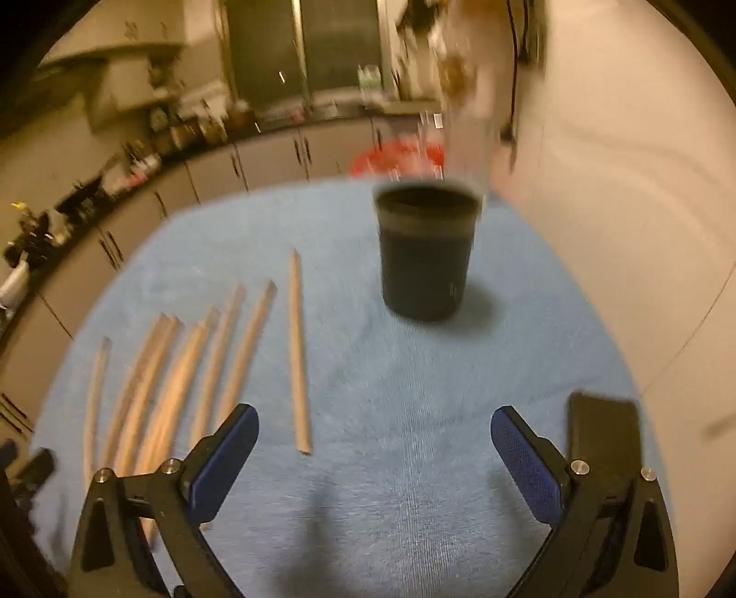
[request] Measure how far pixel (466, 450) and pixel (228, 209) are from each other. Give it in cm. A rough figure will do.
[reply] It's about 55 cm.
[request] From the camera's point of view, which is nearer: pixel (342, 520) or pixel (269, 116)?
[reply] Pixel (342, 520) sits closer.
[request] Estimate the camera's range to pixel (462, 376). Give it in cm. A rough figure will do.
[reply] Somewhere near 19 cm.
[request] What is the range offset of pixel (228, 209) behind pixel (466, 450) in cm? A rough figure will do.
[reply] That's about 31 cm.
[request] Tell me: pixel (179, 221) or pixel (204, 180), which is nearer the camera?
[reply] I'd say pixel (179, 221).
[request] How far is pixel (269, 116) located from pixel (342, 520) in cm? A rough figure will do.
[reply] Roughly 219 cm in a straight line.
[request] How much distance lies between pixel (179, 221) and pixel (204, 180), point to point in cm? A rough figure will do.
[reply] It's about 116 cm.
